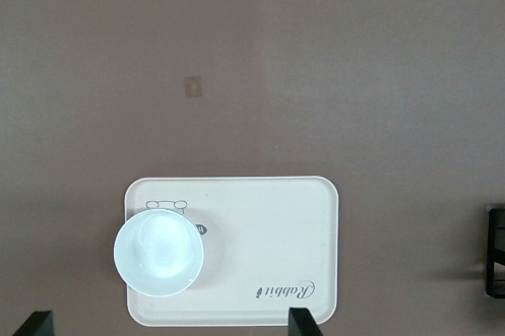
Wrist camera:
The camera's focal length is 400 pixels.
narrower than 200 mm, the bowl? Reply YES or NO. YES
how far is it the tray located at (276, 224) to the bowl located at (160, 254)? I'd say 173 mm.
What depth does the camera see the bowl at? 560 mm, roughly.
